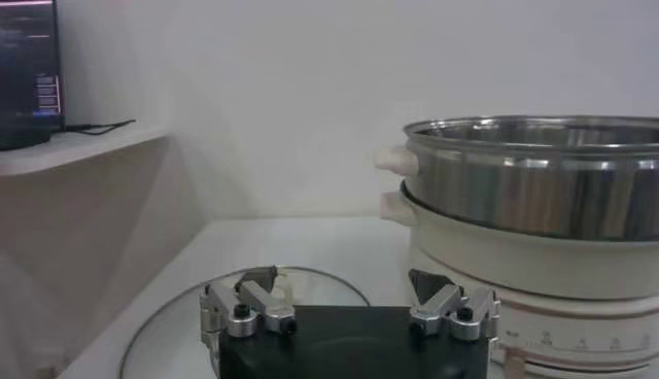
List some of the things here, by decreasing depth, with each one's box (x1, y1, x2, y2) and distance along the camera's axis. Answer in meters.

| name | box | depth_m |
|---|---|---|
| black cable | [66, 119, 136, 136] | 0.679 |
| black monitor | [0, 0, 64, 129] | 0.641 |
| clear glass lid | [119, 267, 370, 379] | 0.396 |
| white electric cooker | [377, 116, 659, 379] | 0.267 |

